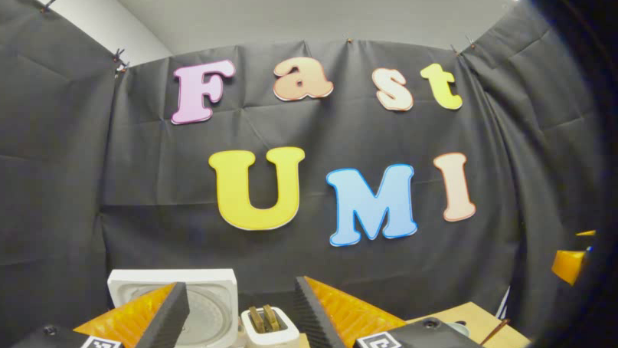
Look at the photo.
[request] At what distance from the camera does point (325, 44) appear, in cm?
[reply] 110.1 centimetres
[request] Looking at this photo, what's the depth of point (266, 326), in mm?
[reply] 557 millimetres
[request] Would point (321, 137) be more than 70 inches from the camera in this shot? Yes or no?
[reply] No
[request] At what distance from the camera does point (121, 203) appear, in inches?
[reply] 31.8 inches
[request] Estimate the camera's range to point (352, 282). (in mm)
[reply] 868 millimetres
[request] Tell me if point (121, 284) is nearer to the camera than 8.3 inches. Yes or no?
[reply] No
